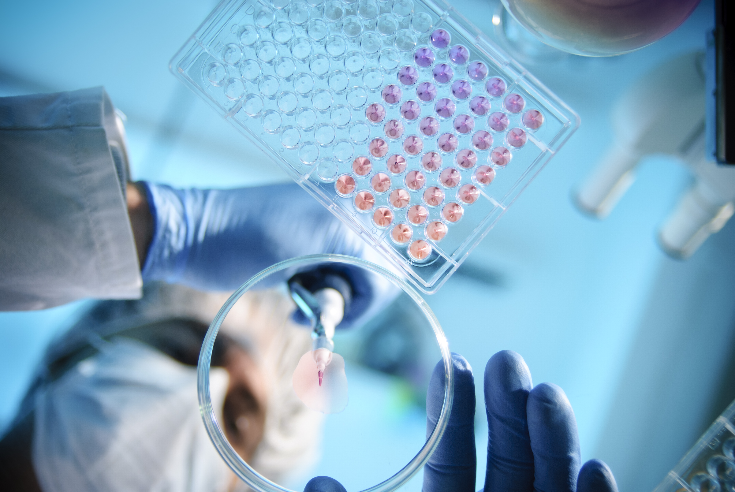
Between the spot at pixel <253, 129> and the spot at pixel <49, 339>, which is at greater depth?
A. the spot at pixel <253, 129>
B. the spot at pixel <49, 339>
B

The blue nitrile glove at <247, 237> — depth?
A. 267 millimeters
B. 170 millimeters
A

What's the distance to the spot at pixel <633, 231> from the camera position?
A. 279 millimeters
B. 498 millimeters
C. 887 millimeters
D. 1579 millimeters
A

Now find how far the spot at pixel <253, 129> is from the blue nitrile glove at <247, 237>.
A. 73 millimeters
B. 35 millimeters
A

